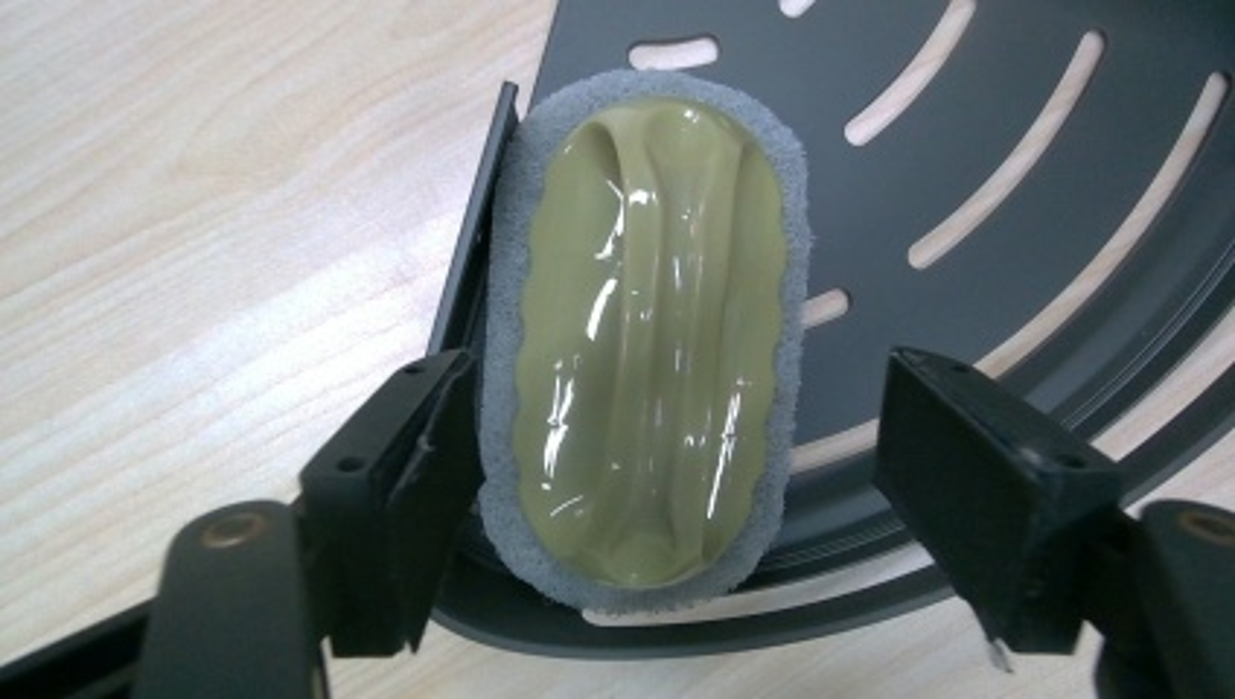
Query: Assuming the oval scrubber stays put, should the sponge be carried down or up in the picture to reach it?
Result: Up
Query: Do you think the sponge is too wide for the gripper fingers if they open to 5.3 in? Reply YES or NO.
Result: NO
Query: For grasp planning: is the width of the oval scrubber less than 2 in? Reply YES or NO.
Result: NO
